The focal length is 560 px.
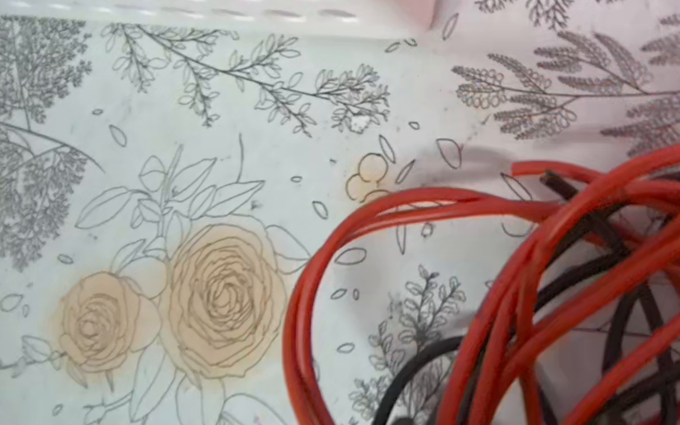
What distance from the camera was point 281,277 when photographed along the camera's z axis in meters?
0.16

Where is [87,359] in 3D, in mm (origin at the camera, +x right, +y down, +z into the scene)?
(-66, 37, 192)

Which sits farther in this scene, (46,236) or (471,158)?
(46,236)

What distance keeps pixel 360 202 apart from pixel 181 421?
0.240 feet

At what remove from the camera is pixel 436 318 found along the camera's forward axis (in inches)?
5.50

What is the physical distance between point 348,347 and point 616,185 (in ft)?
0.26

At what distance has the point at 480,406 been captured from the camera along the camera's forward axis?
0.311ft

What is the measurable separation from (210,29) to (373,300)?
0.291ft

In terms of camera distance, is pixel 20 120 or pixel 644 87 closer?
pixel 644 87

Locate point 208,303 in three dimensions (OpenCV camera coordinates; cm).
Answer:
(-3.2, 2.2, 17.3)

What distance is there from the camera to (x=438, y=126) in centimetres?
14.2

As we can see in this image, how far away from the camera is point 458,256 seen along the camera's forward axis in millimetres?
138

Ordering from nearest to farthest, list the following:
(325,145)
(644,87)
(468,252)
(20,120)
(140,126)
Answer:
(644,87) → (468,252) → (325,145) → (140,126) → (20,120)

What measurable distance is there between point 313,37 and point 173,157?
0.175 ft

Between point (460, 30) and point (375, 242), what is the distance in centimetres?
5.6

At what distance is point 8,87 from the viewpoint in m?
0.22

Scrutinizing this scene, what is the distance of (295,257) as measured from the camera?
0.16 metres

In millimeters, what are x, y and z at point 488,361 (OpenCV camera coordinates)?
(26, 24, 96)

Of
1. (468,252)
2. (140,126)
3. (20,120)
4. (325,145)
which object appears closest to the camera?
(468,252)

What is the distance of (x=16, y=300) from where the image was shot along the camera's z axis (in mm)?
207

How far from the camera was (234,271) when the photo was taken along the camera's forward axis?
17.0 cm

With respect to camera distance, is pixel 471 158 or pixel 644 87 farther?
pixel 471 158

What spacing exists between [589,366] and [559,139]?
50 millimetres
